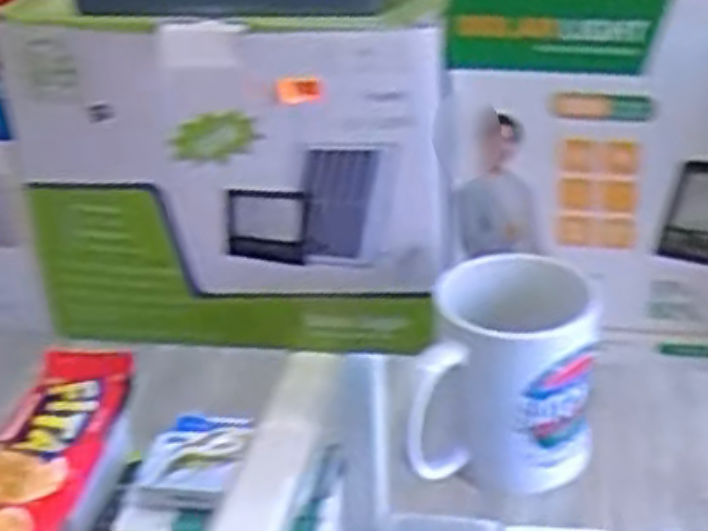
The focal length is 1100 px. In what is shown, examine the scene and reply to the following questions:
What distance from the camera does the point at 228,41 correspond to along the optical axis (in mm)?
568

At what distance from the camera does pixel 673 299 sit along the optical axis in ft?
2.014

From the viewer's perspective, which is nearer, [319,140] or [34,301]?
[319,140]

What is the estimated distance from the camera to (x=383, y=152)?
0.595m

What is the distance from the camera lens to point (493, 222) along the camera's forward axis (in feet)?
2.020

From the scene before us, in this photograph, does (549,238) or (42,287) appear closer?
(549,238)

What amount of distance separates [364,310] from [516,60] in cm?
17.2

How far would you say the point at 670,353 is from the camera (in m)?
0.637

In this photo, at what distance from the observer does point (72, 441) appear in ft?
1.906

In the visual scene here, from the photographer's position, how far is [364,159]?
0.597 m

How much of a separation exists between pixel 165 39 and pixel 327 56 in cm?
8.3

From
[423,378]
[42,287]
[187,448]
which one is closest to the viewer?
[423,378]

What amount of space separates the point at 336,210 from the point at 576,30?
163 millimetres

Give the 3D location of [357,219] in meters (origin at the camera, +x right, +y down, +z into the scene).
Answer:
(0.002, -0.026, 0.616)

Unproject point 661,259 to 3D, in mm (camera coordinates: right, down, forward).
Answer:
(172, -4, 602)

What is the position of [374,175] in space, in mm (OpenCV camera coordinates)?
(12, -49, 600)

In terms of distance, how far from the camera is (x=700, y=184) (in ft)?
1.882

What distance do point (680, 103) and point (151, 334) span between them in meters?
0.339

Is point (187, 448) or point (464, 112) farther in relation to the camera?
point (187, 448)

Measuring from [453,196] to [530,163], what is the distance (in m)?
0.047

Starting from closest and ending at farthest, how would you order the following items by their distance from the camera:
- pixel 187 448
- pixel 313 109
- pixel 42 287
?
pixel 313 109
pixel 42 287
pixel 187 448

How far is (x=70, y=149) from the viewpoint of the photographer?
24.22 inches

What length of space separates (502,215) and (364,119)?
97 millimetres
